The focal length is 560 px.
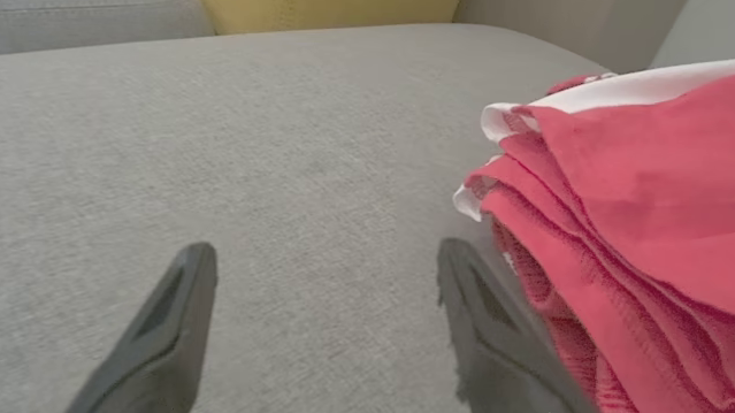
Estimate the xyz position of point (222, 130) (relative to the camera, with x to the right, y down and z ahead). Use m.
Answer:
(-0.071, -0.037, 0.271)

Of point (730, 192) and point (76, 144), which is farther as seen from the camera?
point (76, 144)

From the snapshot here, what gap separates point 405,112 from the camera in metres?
0.340

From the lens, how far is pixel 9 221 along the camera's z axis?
18.8cm

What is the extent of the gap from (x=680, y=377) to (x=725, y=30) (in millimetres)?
745

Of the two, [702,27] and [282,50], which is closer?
[282,50]

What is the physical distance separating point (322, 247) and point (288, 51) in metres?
0.216

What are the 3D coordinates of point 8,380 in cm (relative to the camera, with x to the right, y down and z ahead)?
(-9.8, 4.7, 14.4)

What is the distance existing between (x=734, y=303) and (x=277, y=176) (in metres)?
0.171

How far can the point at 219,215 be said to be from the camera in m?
0.218

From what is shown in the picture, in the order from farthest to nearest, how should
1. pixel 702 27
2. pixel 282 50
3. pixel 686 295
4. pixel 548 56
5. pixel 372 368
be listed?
pixel 702 27 → pixel 548 56 → pixel 282 50 → pixel 372 368 → pixel 686 295

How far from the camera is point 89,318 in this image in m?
0.166

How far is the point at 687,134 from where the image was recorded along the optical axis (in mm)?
220

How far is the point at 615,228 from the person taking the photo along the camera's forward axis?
0.189 metres

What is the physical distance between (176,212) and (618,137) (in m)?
0.170

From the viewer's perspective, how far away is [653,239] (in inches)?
7.40

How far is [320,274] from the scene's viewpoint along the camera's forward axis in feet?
0.688

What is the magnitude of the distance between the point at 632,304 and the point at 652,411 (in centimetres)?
3.1

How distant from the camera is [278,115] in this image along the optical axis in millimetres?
296

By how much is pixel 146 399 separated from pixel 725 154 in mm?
216

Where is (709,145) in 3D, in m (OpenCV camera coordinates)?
(0.125, -0.022, 0.215)

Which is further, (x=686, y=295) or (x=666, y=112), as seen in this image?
(x=666, y=112)

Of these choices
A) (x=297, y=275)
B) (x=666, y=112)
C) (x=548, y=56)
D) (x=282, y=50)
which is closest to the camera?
(x=297, y=275)
